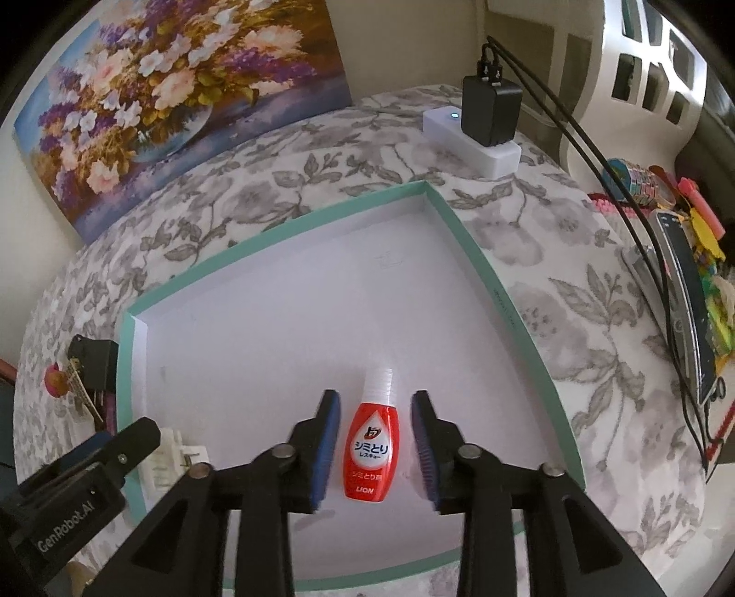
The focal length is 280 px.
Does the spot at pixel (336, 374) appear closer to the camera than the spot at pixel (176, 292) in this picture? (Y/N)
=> Y
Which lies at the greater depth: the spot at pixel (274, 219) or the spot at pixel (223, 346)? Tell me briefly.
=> Farther: the spot at pixel (274, 219)
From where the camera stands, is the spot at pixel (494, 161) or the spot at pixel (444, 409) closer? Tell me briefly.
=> Should be the spot at pixel (444, 409).
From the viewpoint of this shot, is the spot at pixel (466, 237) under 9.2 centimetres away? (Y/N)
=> N
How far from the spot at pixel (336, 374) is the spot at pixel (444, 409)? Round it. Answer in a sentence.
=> It's about 7 centimetres.
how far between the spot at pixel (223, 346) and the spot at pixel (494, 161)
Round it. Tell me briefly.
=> Estimated: 28 centimetres.
